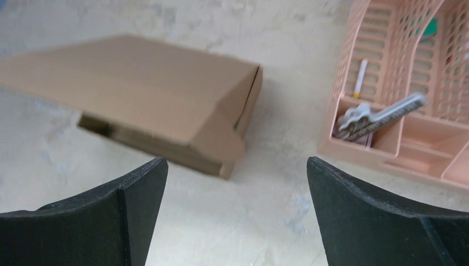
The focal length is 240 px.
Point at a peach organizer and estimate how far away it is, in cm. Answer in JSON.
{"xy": [419, 149], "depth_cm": 32.6}
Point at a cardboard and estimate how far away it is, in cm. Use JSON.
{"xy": [163, 95], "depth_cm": 23.5}
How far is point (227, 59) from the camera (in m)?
0.38
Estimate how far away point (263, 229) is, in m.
0.37
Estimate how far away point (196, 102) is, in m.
0.23
